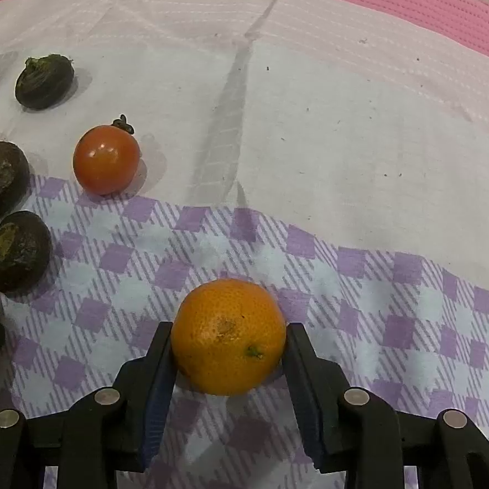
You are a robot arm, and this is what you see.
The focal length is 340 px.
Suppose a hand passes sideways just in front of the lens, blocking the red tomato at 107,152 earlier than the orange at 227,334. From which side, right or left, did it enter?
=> left
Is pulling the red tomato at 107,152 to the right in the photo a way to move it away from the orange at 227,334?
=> no
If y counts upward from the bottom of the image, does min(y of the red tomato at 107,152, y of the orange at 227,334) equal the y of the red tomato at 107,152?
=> no
